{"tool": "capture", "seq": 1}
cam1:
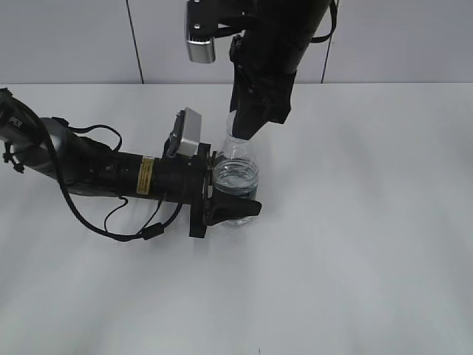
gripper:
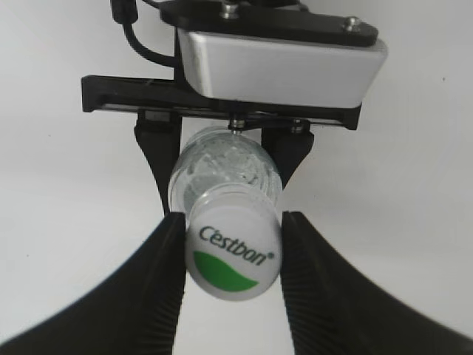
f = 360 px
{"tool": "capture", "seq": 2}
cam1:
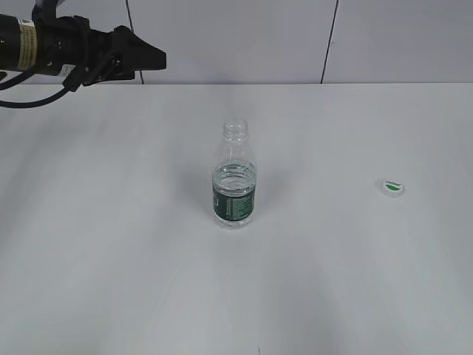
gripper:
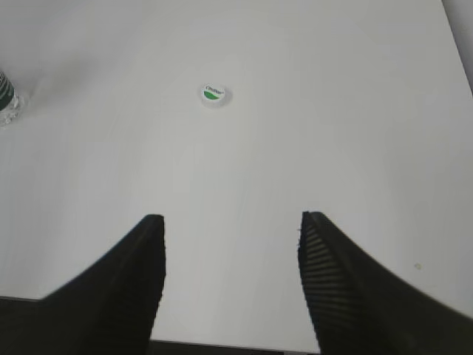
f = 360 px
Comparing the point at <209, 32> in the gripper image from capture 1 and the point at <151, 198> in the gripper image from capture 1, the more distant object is the point at <151, 198> in the gripper image from capture 1.
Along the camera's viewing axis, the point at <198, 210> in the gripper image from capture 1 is 0.110 m out.
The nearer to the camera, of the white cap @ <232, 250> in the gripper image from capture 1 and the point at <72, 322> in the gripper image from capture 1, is the point at <72, 322> in the gripper image from capture 1.
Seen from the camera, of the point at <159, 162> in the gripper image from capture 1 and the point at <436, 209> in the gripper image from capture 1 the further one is the point at <436, 209> in the gripper image from capture 1.
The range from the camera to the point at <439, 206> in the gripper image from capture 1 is 0.297 m.
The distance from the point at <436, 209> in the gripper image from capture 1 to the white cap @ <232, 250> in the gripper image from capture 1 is 0.252 m.
